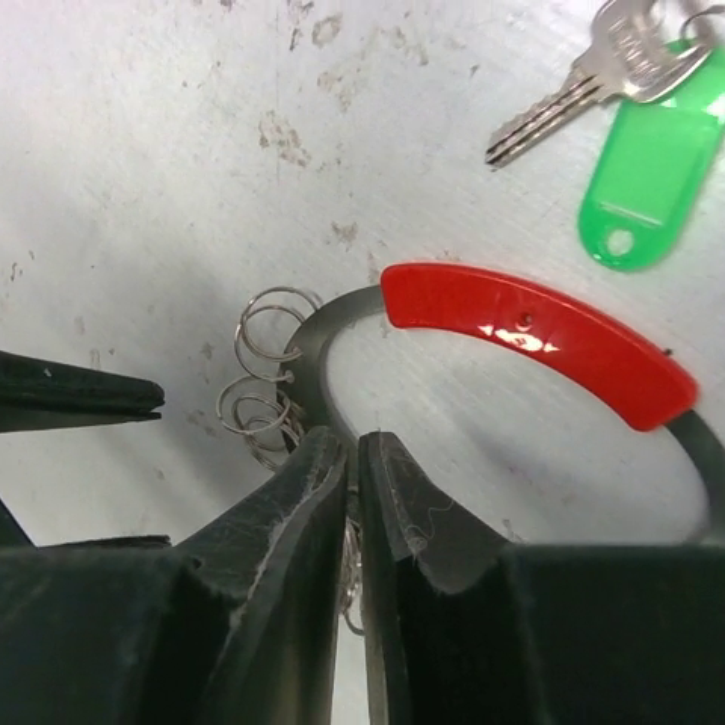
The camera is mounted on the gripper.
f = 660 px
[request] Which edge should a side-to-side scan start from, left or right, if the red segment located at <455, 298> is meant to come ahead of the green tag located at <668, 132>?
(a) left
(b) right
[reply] (a) left
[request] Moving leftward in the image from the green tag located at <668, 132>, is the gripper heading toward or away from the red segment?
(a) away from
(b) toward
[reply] (b) toward
